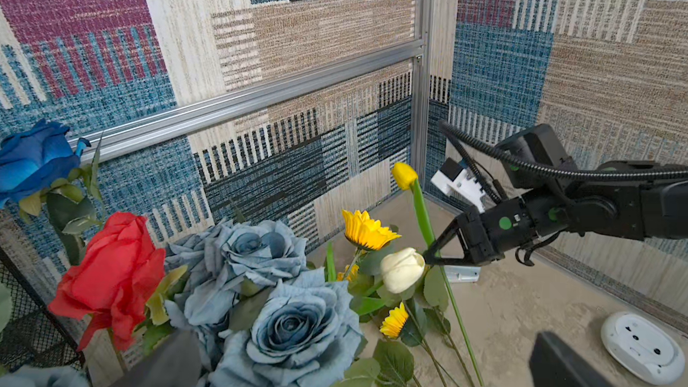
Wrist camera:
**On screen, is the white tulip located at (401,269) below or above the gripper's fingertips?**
above

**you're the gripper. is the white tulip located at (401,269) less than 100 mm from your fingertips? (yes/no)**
no

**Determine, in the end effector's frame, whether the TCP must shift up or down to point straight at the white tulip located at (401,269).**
down

